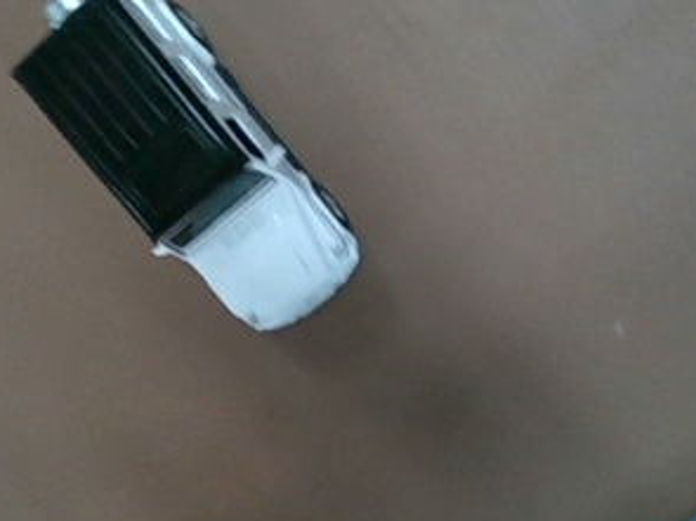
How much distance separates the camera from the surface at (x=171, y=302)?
35.2 cm
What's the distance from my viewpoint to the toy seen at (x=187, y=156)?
29.6 cm
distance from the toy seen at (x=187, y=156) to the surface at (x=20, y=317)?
11.4 cm
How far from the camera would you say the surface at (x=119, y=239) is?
35.0 cm
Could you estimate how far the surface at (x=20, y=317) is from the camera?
35.9 cm
